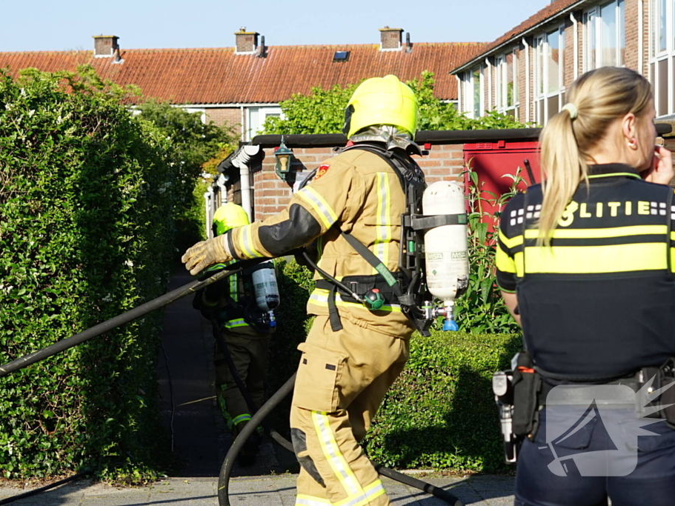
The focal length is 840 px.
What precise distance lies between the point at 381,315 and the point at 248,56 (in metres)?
42.6

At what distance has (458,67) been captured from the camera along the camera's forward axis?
121 feet

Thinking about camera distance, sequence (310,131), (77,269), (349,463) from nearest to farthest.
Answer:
(349,463)
(77,269)
(310,131)

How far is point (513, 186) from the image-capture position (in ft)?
23.7

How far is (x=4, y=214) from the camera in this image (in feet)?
15.0

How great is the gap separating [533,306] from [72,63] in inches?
1836

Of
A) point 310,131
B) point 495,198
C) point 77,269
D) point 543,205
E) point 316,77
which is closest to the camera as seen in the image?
point 543,205

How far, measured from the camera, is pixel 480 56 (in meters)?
33.2

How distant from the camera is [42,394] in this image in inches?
188

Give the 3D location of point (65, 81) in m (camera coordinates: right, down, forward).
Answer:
(-10.66, -6.74, 32.92)

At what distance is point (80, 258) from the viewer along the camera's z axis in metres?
4.72

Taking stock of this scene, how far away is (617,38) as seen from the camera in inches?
886

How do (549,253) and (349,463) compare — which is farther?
(349,463)

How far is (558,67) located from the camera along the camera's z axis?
26.8 metres

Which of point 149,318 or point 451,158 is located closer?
point 149,318

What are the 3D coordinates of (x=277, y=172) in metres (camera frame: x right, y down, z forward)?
(-0.58, -0.79, 8.18)

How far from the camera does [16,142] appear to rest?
4603 mm

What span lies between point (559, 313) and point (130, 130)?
11.7 ft

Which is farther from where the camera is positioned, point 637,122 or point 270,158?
point 270,158

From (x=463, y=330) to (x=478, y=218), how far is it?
1.29 m

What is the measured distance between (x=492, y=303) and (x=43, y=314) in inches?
137

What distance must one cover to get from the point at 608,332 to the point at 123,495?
338 centimetres

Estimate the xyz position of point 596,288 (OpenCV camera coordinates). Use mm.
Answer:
(668, 92, 2165)
